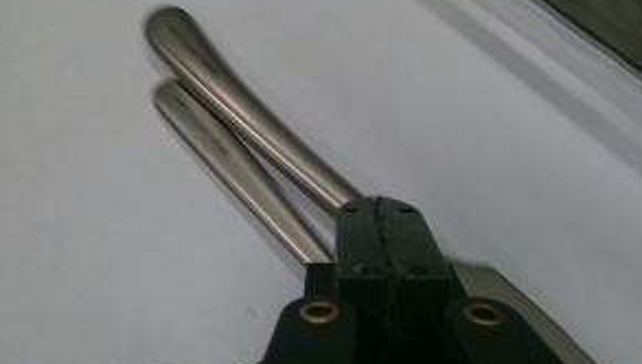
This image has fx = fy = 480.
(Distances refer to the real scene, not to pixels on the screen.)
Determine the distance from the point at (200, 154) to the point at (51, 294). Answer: 2.2 in
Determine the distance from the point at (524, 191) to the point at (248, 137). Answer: 3.3 in
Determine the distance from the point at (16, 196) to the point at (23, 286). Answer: 1.1 in
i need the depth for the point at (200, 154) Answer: 5.8 in
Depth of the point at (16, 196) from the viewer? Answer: 5.6 in
